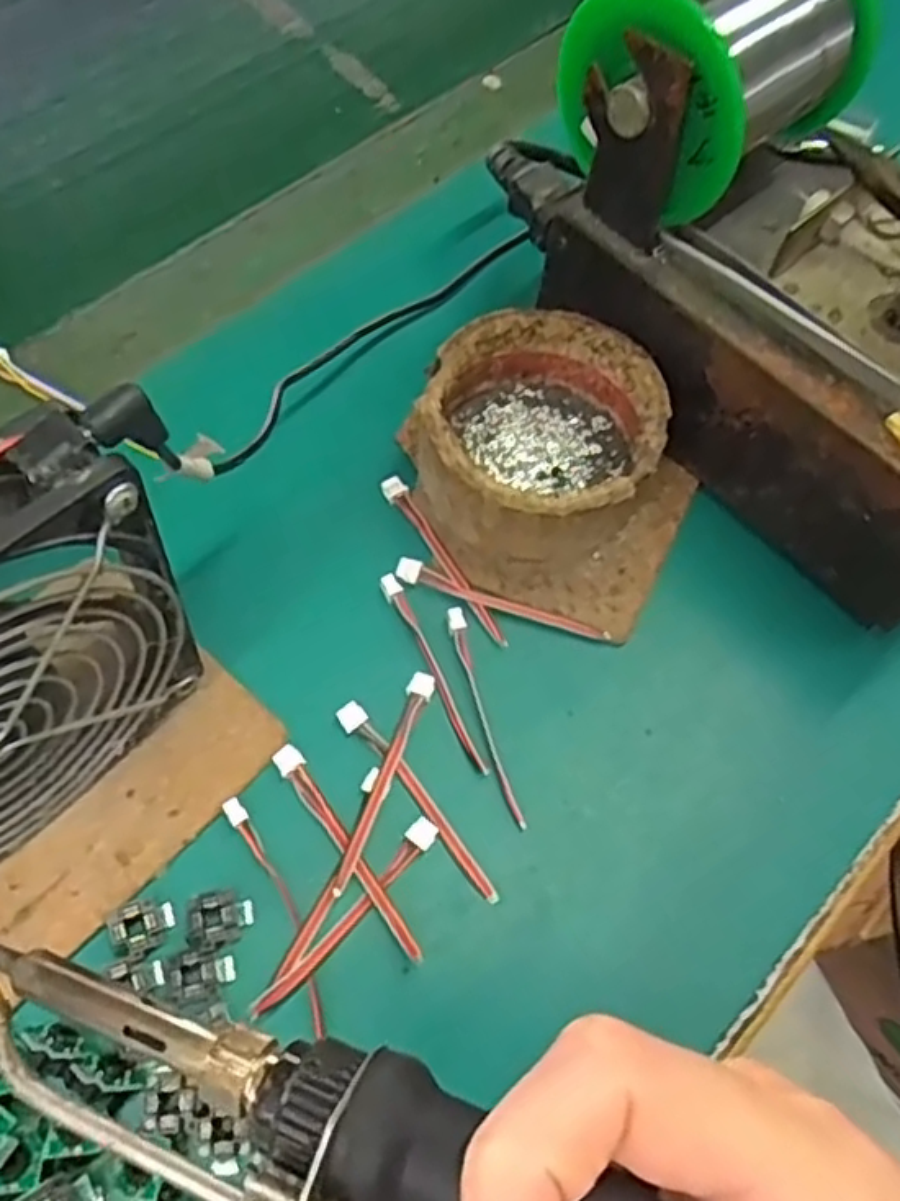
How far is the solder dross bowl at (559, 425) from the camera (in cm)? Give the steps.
Edge pixels: (418, 412), (671, 412)
Physical span: about 9.1 cm
Span in pixels = 671 - 418 = 253 px
Focal length: about 910 px
Depth = focal length * physical span / span in pixels = 910 * 9.1 / 253 = 32.7 cm
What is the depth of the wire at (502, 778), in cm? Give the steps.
Edge pixels: (453, 606), (519, 829)
Physical span: about 7.6 cm
Span in pixels = sqrt((519 - 453)^2 + (829 - 606)^2) = 233 px
Depth = focal length * physical span / span in pixels = 910 * 7.6 / 233 = 29.7 cm
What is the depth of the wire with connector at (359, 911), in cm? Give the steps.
Edge pixels: (430, 823), (258, 1018)
Physical span: about 7.6 cm
Span in pixels = sqrt((430 - 258)^2 + (1018 - 823)^2) = 260 px
Depth = focal length * physical span / span in pixels = 910 * 7.6 / 260 = 26.6 cm
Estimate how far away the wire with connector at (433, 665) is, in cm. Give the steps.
Edge pixels: (384, 575), (487, 775)
Physical span: about 7.5 cm
Span in pixels = sqrt((487 - 384)^2 + (775 - 575)^2) = 225 px
Depth = focal length * physical span / span in pixels = 910 * 7.5 / 225 = 30.3 cm
